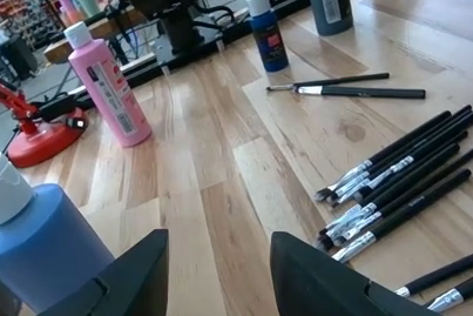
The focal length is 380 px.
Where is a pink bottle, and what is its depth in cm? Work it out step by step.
Pixel: (90, 59)
Edges: (72, 26), (141, 141)
Size in the image = √((141 - 72)² + (141 - 26)²) = 134 px
Actual size ≈ 16.2 cm
Distance = focal length × actual size / size in the image = 380 × 16.2 / 134 = 45.9 cm
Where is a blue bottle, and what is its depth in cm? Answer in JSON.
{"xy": [39, 247], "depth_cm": 16.7}
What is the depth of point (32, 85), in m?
5.19
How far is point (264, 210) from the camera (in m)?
0.32
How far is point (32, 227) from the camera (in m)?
0.17
